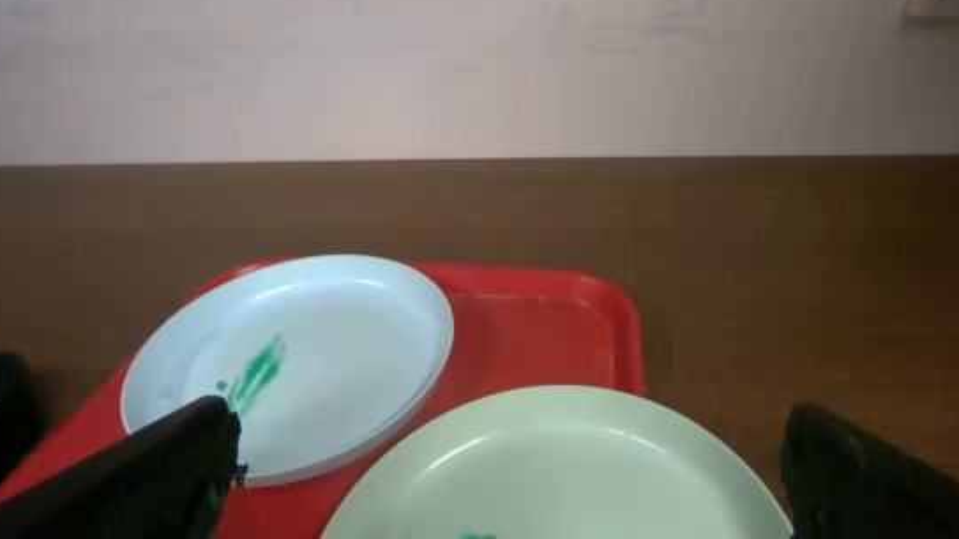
Q1. Compute the distance along the gripper's forward axis from the finger tips to the mint plate located at (566, 463). Tell me briefly.
A1. Around 12.9 centimeters forward.

Q2. Gripper needs to face the mint plate located at (566, 463). What's the shift across and up/down? Answer in a sentence.
A2. You'd go 2.8 centimeters to the right and 14.9 centimeters down.

